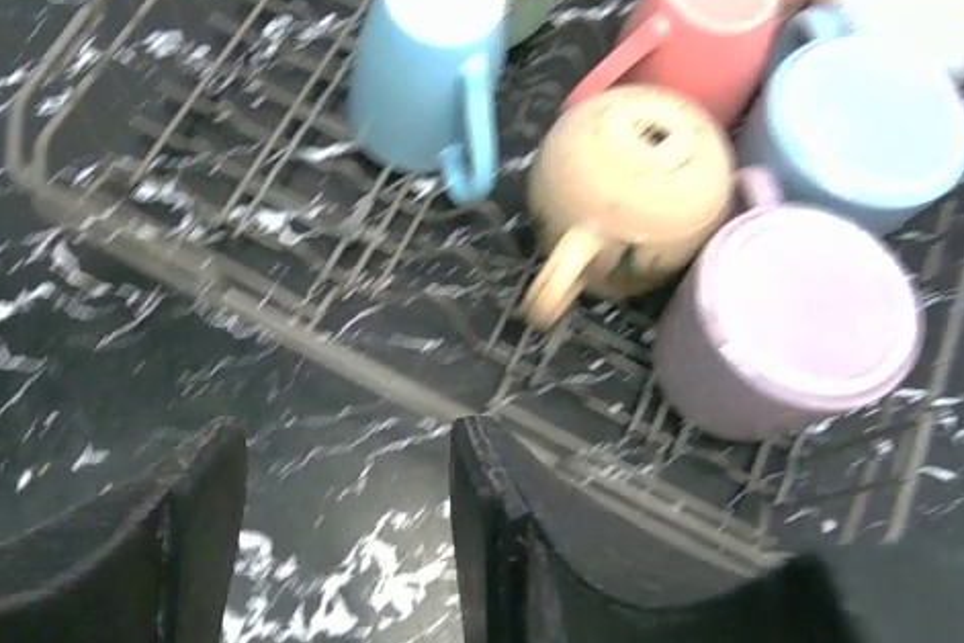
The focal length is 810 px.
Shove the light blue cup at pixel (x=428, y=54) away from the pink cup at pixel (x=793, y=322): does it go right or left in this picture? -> left
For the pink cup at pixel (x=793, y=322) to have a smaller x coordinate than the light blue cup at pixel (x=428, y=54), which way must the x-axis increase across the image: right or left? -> left
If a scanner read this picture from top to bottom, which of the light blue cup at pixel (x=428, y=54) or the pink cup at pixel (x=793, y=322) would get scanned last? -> the pink cup
